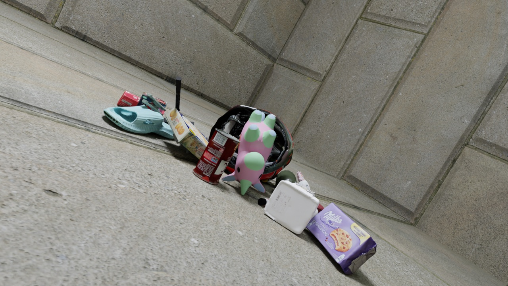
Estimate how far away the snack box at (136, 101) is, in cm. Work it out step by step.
Edge pixels: (120, 97), (166, 106)
Real size ≈ 14.7 cm
Size in the image = √((166 − 120)² + (106 − 97)²) = 47 px
Focal length ≈ 360 px
Depth = focal length × real size ÷ size in the image = 360 × 14.7 ÷ 47 = 112.6 cm
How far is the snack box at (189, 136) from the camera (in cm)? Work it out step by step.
Edge pixels: (165, 115), (204, 150)
Real size ≈ 14.5 cm
Size in the image = √((204 − 165)² + (150 − 115)²) = 52 px
Depth = focal length × real size ÷ size in the image = 360 × 14.5 ÷ 52 = 100.4 cm
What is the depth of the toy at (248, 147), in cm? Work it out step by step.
Edge pixels: (273, 114), (241, 193)
Real size ≈ 22.9 cm
Size in the image = √((273 − 241)² + (193 − 114)²) = 85 px
Depth = focal length × real size ÷ size in the image = 360 × 22.9 ÷ 85 = 97.0 cm
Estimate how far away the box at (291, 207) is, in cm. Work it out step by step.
Edge pixels: (275, 188), (315, 215)
Real size ≈ 12.1 cm
Size in the image = √((315 − 275)² + (215 − 188)²) = 48 px
Depth = focal length × real size ÷ size in the image = 360 × 12.1 ÷ 48 = 90.8 cm
